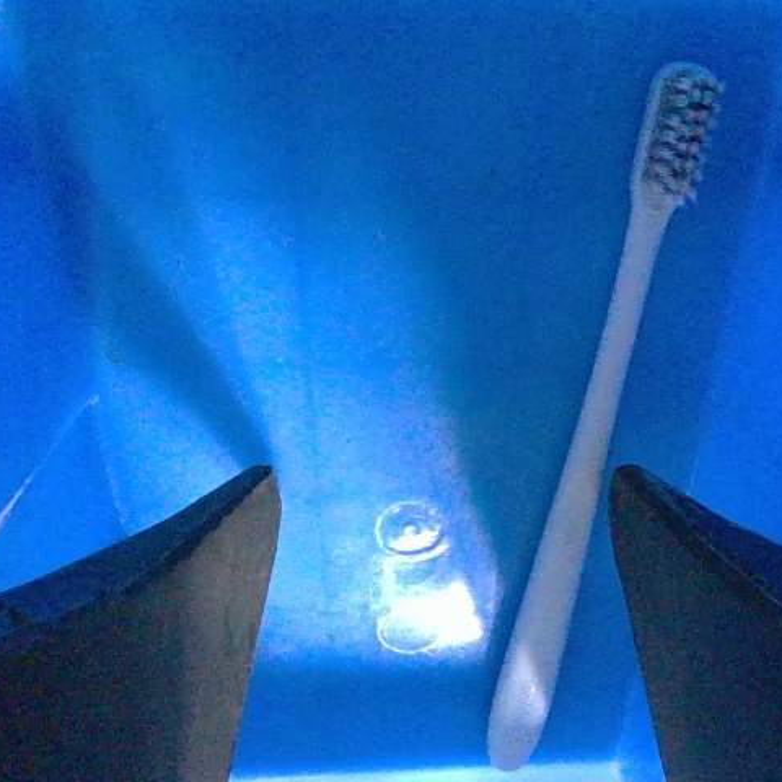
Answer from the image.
[request] If the gripper were to line up with the white toothbrush, would it shift left or right?
[reply] right
[request] From the fingertips, how far forward (along the gripper axis) is the white toothbrush?
[reply] 33 mm
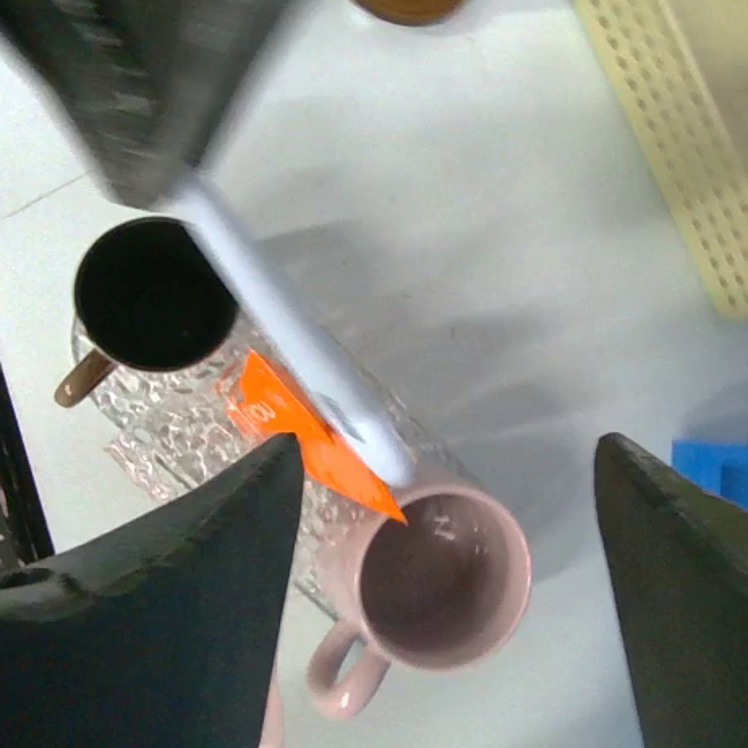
[request] If the gripper were to line up with the black mug, would it shift left or right?
[reply] left
[request] From the fingertips, how far forward (along the gripper axis) is the black mug?
[reply] 171 mm
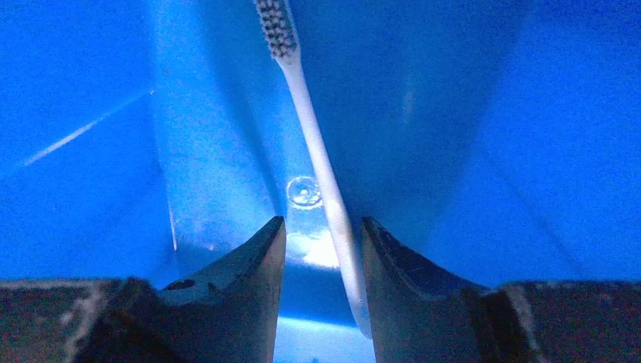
[request] If the gripper were to line up with the white toothbrush, would it shift left or right?
[reply] right
